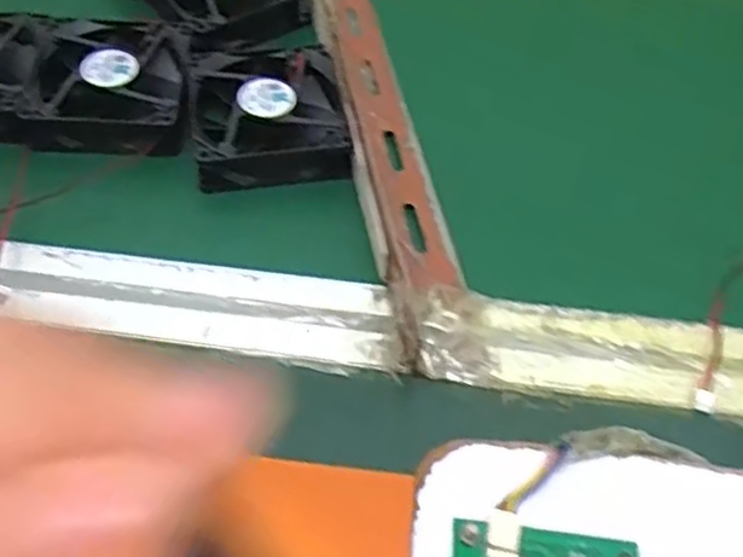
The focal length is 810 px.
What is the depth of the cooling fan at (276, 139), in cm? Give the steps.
Edges: (190, 119), (347, 120)
Physical size ≈ 8.4 cm
Apparent size = √((347 - 190)² + (120 - 119)²) = 157 px
Depth = focal length · physical size / apparent size = 810 · 8.4 / 157 = 43.3 cm
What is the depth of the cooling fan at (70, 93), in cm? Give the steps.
Edges: (18, 105), (187, 105)
Physical size ≈ 9.3 cm
Apparent size = 187 - 18 = 169 px
Depth = focal length · physical size / apparent size = 810 · 9.3 / 169 = 44.6 cm
